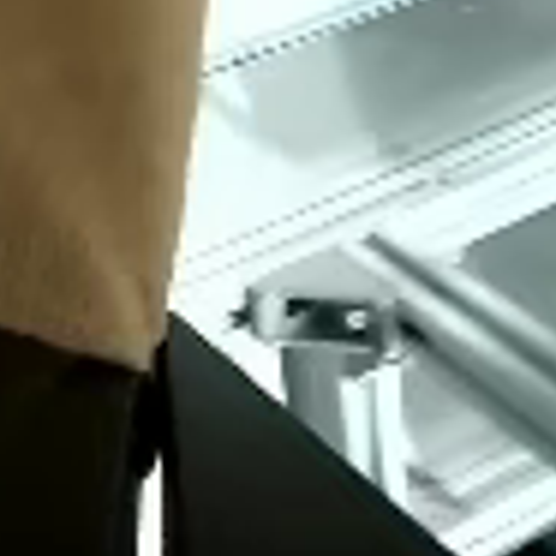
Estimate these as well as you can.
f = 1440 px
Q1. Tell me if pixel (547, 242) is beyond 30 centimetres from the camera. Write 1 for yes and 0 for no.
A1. 1

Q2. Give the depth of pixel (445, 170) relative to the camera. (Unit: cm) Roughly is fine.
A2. I'd say 41 centimetres.

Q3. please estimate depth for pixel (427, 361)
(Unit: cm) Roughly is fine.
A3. About 44 centimetres.

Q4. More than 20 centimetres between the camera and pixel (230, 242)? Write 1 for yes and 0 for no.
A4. 1

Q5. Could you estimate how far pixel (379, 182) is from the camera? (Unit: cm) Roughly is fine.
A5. Its depth is about 40 centimetres.

